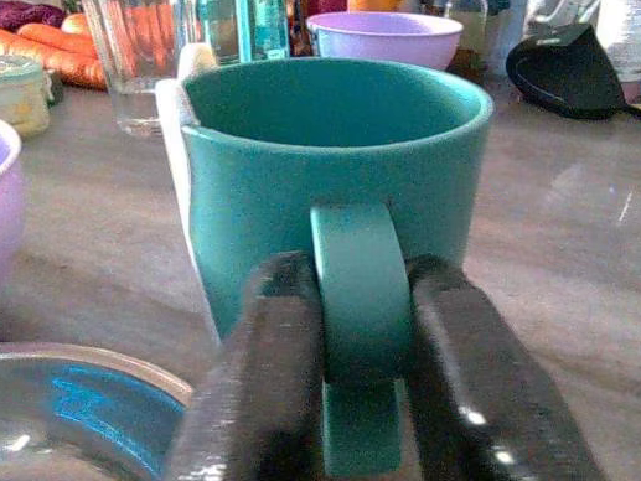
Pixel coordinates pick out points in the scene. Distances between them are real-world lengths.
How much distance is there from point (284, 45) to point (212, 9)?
6.6 centimetres

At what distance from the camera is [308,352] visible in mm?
65

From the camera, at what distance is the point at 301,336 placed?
6.8 centimetres

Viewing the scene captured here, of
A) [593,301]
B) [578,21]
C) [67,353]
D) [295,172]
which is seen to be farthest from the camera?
[578,21]

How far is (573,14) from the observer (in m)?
0.443

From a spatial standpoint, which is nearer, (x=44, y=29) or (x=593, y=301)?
(x=593, y=301)

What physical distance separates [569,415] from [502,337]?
0.040 ft

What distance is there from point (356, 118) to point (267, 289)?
0.352 ft

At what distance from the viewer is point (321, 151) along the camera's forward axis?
0.315 feet

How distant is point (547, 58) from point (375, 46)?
0.518 feet

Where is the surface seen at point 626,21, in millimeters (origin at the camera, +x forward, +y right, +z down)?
(410, 254, -181)

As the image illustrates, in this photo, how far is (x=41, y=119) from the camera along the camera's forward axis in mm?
384

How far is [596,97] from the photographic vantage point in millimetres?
412

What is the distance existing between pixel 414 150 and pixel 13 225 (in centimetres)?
14.9

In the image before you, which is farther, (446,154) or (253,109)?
(253,109)

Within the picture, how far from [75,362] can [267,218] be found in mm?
81

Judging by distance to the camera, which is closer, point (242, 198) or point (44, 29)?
point (242, 198)

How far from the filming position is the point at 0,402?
141 mm

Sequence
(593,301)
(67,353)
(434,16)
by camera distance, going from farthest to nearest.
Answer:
(434,16)
(593,301)
(67,353)

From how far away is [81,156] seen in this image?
357 millimetres

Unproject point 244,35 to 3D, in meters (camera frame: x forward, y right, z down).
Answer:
(0.408, -0.059, -0.161)

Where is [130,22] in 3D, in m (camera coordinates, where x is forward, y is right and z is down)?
(0.351, -0.126, -0.145)

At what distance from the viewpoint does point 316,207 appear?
0.323ft
